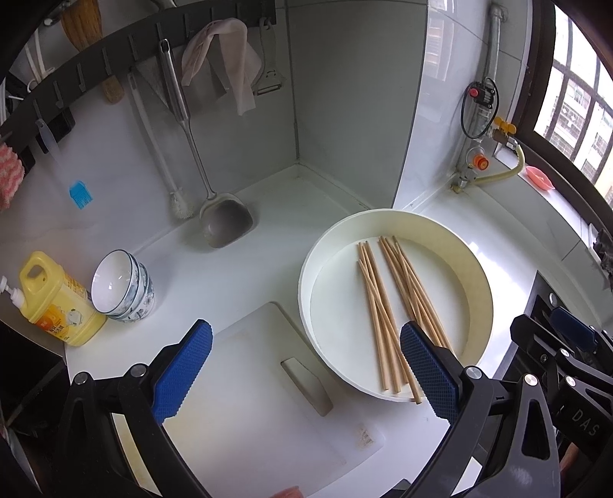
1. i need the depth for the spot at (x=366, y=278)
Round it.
35 cm, roughly.
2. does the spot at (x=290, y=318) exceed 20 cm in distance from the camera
Yes
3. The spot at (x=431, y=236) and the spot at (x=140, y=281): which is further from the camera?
I think the spot at (x=431, y=236).
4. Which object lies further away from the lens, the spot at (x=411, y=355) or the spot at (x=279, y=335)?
That would be the spot at (x=279, y=335).
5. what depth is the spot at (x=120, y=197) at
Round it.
Roughly 30 cm.
